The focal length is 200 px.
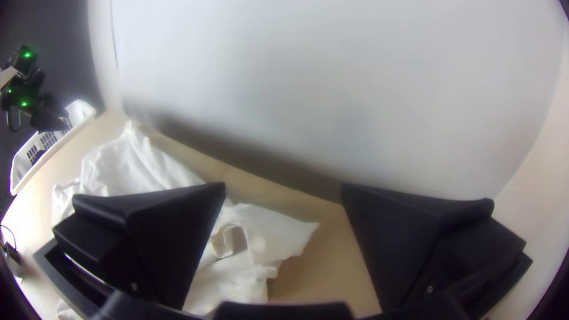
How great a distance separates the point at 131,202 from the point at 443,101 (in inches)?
21.16

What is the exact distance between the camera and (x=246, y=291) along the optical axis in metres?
0.20

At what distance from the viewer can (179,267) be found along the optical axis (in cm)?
6.1

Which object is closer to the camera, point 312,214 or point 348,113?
point 312,214

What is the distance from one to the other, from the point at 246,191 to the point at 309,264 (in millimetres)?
192

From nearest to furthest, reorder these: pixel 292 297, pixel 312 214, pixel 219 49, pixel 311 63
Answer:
pixel 292 297
pixel 312 214
pixel 311 63
pixel 219 49

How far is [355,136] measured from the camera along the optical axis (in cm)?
51.1

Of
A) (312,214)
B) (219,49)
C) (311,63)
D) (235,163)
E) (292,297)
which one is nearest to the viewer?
(292,297)

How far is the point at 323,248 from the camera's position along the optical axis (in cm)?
31.5

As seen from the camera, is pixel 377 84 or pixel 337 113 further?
pixel 337 113

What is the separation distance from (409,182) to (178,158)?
25.35 inches

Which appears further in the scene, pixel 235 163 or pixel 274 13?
pixel 235 163

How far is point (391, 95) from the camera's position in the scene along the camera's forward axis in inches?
16.44

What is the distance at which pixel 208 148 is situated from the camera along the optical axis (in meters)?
0.79

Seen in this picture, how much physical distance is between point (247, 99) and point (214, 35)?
0.21 metres

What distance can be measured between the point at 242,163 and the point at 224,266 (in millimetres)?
522

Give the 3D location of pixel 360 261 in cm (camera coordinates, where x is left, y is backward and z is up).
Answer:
(-13.4, -29.4, -22.4)

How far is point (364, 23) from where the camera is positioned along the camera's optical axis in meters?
0.35

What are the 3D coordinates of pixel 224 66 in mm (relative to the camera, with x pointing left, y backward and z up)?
(174, -545, 199)

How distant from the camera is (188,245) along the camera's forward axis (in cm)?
6.9

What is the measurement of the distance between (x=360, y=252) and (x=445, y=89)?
15.59 inches

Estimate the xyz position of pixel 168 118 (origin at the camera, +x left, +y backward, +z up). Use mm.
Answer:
(521, -800, 79)

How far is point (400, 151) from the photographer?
18.98 inches
